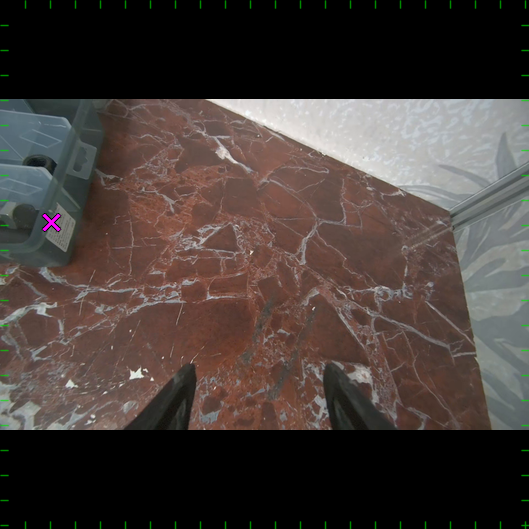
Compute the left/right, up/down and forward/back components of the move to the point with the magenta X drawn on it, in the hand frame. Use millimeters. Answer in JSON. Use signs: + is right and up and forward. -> {"right_mm": -180, "up_mm": 46, "forward_mm": 103}
